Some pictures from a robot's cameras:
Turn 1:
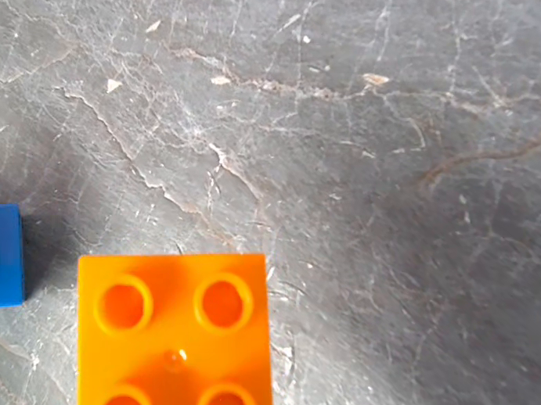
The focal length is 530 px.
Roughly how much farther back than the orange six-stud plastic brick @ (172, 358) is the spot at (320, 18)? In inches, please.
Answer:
3.1 inches
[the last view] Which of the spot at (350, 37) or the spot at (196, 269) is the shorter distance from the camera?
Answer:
The spot at (196, 269)
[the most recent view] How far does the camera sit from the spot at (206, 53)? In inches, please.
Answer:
6.9 inches
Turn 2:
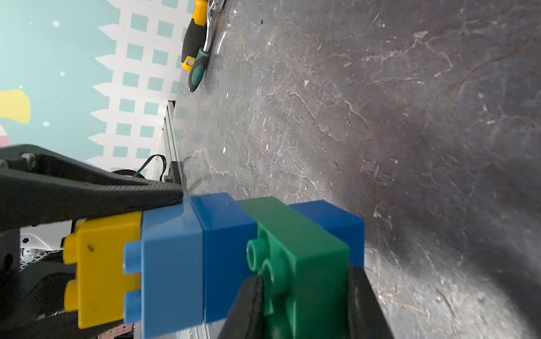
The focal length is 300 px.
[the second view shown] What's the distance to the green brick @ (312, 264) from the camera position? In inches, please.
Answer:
3.3 inches
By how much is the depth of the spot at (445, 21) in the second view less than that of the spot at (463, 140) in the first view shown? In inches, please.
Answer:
1.7 inches
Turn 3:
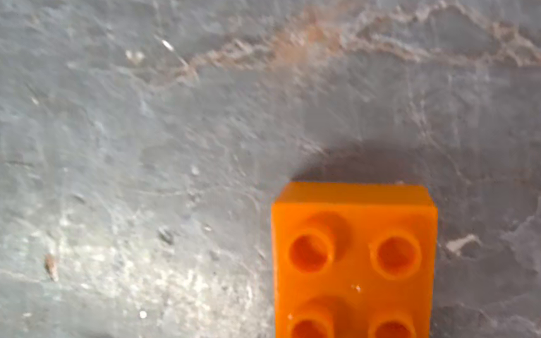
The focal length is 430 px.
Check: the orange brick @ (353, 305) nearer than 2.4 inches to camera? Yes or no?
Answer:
No
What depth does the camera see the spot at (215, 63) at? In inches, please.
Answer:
3.9 inches
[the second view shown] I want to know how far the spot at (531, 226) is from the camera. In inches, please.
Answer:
3.4 inches
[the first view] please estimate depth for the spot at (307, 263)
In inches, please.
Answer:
6.4 inches
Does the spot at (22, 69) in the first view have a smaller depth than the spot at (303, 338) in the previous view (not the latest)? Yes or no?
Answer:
No
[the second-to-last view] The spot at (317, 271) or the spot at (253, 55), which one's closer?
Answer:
The spot at (317, 271)
